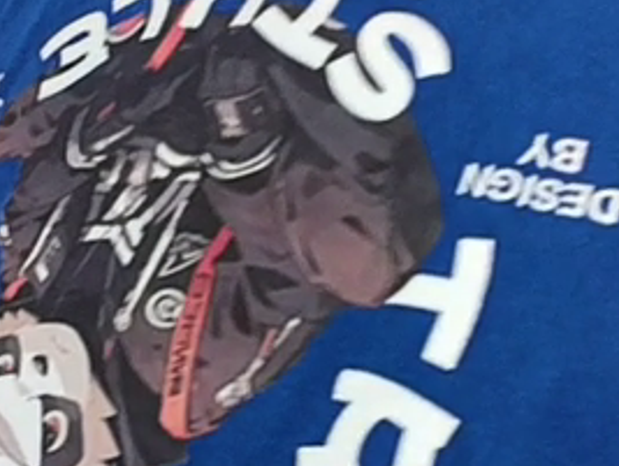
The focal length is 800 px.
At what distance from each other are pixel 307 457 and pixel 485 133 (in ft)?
0.26

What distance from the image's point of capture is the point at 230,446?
174mm

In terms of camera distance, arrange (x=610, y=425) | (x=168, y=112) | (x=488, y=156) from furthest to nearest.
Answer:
(x=168, y=112), (x=488, y=156), (x=610, y=425)

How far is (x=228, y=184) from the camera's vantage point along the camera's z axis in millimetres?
205

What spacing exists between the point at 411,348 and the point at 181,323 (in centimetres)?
6.2

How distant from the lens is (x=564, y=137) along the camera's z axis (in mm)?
162

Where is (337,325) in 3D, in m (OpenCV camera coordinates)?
(0.006, 0.020, 0.172)

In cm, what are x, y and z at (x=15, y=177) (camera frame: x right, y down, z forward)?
(-9.9, -2.0, 25.6)

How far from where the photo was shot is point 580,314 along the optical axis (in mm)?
146

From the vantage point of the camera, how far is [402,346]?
162 mm

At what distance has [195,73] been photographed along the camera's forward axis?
0.23 m

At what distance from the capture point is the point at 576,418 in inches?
5.46

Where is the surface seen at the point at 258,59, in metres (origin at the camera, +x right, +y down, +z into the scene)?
(-0.014, -0.048, 0.215)

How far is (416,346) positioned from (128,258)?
0.09 meters

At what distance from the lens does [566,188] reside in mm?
158

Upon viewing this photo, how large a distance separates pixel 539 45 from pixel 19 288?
0.16 m

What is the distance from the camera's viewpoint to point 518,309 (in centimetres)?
15.3

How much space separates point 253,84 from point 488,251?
8.5cm

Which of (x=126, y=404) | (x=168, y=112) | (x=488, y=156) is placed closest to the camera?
(x=488, y=156)

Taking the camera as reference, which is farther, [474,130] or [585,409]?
[474,130]

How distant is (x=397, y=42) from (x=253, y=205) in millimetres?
54

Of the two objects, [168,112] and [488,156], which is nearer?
[488,156]

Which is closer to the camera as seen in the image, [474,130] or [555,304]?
[555,304]
